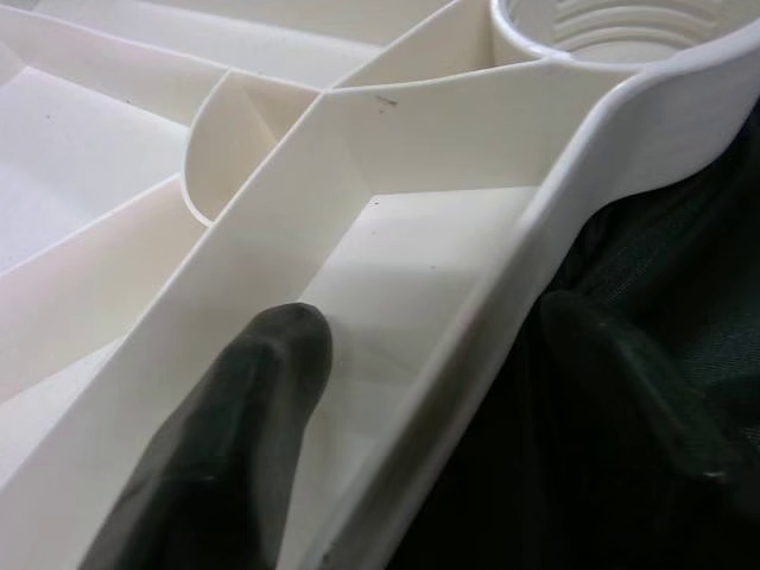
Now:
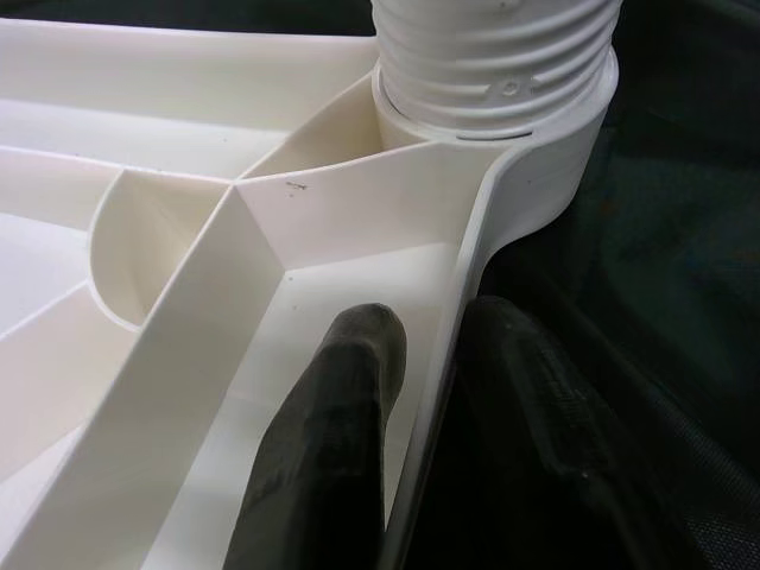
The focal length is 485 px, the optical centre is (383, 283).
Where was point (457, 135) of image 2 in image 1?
moved
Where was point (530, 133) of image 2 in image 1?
moved
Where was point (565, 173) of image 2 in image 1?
moved
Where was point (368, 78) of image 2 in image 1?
out of view
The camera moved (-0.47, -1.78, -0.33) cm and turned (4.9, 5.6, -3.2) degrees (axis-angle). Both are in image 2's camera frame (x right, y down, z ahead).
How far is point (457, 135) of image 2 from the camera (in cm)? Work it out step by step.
Same point in image 1: it moved, so can't triangulate
Estimated depth ≈ 10.8 cm
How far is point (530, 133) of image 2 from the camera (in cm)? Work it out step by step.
Same point in image 1: it moved, so can't triangulate
Estimated depth ≈ 10.2 cm
